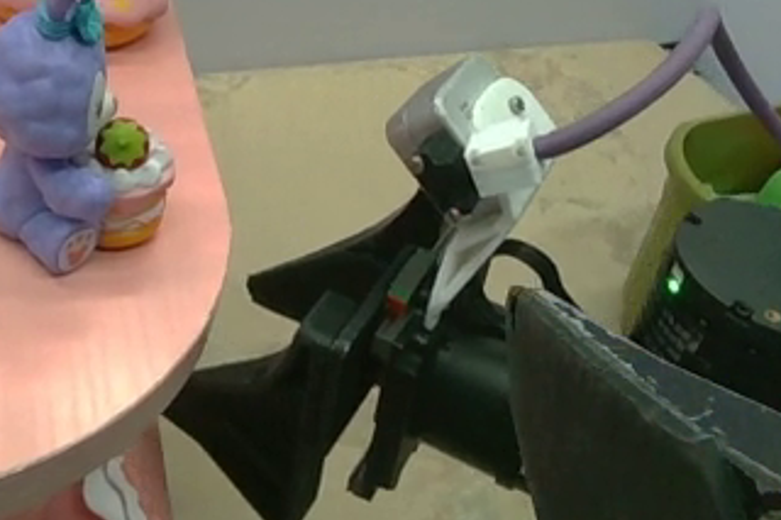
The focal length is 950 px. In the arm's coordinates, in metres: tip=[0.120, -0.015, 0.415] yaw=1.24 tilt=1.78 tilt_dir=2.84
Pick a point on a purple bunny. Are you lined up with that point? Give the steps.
Purple bunny: pixel (47, 101)
Where the gripper would land if lowered straight down: (191, 515)
Offset right in the image ≈ -0.039 m
Offset up in the image ≈ 0.063 m
Image right, in the arm's axes = (cos(yaw), sin(yaw)) = (cos(1.24), sin(1.24)) = (0.325, 0.946)
Image up, in the arm's axes = (-sin(yaw), cos(yaw)) = (-0.946, 0.325)
Move = offset right · image right + offset up · image up = -0.039 · (0.325, 0.946) + 0.063 · (-0.946, 0.325) = (-0.072, -0.016) m
Goal = tip + move = (0.120, -0.015) + (-0.072, -0.016) = (0.048, -0.031) m
Length of the move = √((-0.072)² + (-0.016)²) = 0.074 m
Lined up (within 0.02 m)? 0.074 ≥ 0.02, so no
